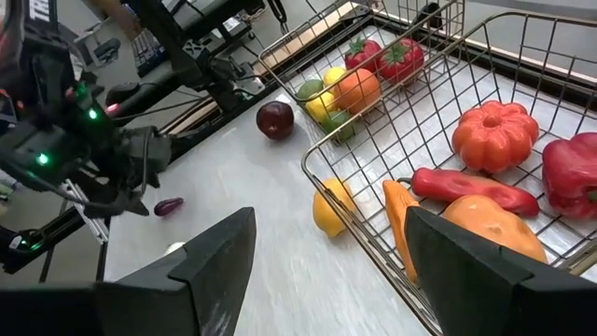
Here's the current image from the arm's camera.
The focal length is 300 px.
Q: I need to know whether the red chili seen at (467, 189) is less than 400 millimetres from the hand's fingertips. Write 1 for yes and 0 for no.
A: 1
Q: The gripper needs to line up with the orange pumpkin seen at (493, 135); what side-to-side move does that take? Use millimeters. Roughly is fine. Write numbers in words.
A: One hundred eighty-nine millimetres right.
Q: Is the orange pumpkin seen at (493, 135) beyond where the jaws end up after a 400 millimetres advance along their pointing direction? Write 1 for yes and 0 for no.
A: 0
